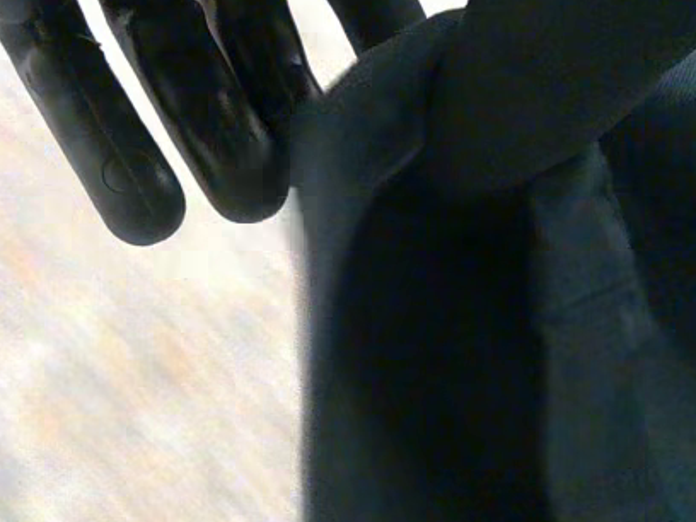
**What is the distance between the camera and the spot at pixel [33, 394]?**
70.1 centimetres.

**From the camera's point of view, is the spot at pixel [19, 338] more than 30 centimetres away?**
Yes.

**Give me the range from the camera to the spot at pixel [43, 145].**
73.8 centimetres.

